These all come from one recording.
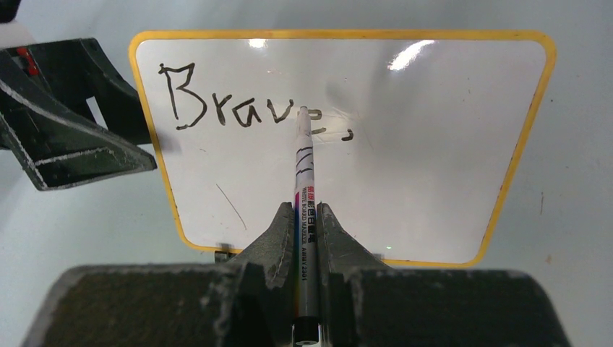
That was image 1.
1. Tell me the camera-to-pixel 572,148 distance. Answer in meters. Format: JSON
{"answer_m": 0.342}
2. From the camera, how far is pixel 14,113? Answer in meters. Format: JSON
{"answer_m": 0.208}
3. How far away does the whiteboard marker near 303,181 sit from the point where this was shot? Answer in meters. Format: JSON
{"answer_m": 0.143}
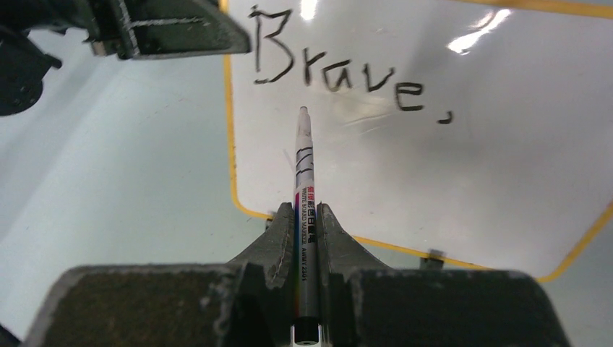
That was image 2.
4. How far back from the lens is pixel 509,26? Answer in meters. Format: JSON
{"answer_m": 0.173}
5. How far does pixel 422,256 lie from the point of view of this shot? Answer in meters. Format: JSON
{"answer_m": 0.280}
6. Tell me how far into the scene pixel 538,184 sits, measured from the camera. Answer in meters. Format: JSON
{"answer_m": 0.217}
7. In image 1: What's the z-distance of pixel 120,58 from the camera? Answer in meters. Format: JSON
{"answer_m": 0.455}
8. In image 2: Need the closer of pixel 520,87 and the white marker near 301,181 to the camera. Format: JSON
{"answer": "white marker near 301,181"}
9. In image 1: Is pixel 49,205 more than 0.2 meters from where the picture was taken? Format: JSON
{"answer": true}
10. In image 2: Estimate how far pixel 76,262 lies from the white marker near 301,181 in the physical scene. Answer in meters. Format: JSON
{"answer_m": 0.332}
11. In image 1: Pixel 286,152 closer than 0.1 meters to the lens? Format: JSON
{"answer": false}
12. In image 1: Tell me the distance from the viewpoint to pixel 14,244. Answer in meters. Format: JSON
{"answer_m": 0.370}
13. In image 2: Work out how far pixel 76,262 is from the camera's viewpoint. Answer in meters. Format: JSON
{"answer_m": 0.338}
